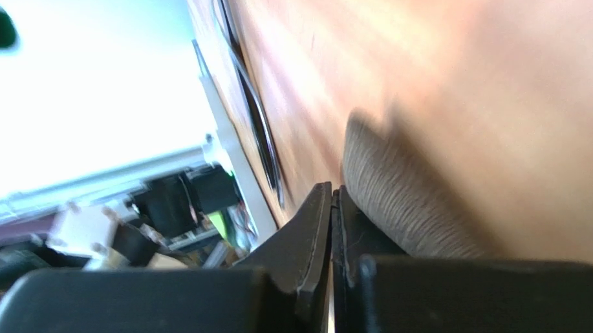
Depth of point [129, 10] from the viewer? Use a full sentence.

From the viewpoint of this photo, point [129, 10] is 0.705 metres away.

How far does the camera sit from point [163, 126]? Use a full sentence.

The image puts point [163, 126] at a depth of 0.901 metres.

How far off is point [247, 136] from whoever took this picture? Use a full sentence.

The depth at point [247, 136] is 0.427 metres.

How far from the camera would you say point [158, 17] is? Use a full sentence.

Seen from the camera, point [158, 17] lies at a depth of 0.728 metres.

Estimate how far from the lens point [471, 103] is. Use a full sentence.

Point [471, 103] has a depth from the camera of 0.067 metres.

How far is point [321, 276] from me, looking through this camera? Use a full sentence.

The distance between the camera and point [321, 276] comes out to 0.077 metres.

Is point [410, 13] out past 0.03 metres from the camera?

Yep.

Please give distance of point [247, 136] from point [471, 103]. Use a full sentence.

Point [247, 136] and point [471, 103] sit about 0.368 metres from each other.

